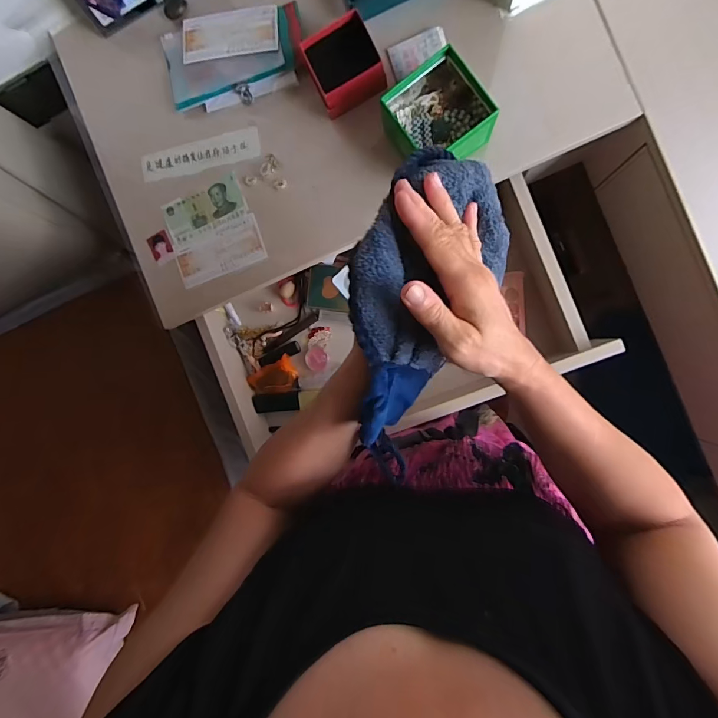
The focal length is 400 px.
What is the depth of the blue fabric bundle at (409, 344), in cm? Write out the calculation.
Opposite edges: (492, 180), (360, 442)
True span: about 23.7 cm
Span in pixels = sqrt((492 - 360)^2 + (442 - 180)^2) = 293 px
Distance = focal length * true span / span in pixels = 400 * 23.7 / 293 = 32.4 cm
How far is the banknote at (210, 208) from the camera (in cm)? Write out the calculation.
Opposite edges: (167, 231), (243, 195)
True span: about 12.6 cm
Span in pixels = sqrt((243 - 167)^2 + (231 - 195)^2) = 84 px
Distance = focal length * true span / span in pixels = 400 * 12.6 / 84 = 60.0 cm
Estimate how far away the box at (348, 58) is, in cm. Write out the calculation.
Opposite edges: (326, 26), (363, 102)
True span: about 11.2 cm
Span in pixels = sqrt((363 - 326)^2 + (102 - 26)^2) = 85 px
Distance = focal length * true span / span in pixels = 400 * 11.2 / 85 = 52.7 cm
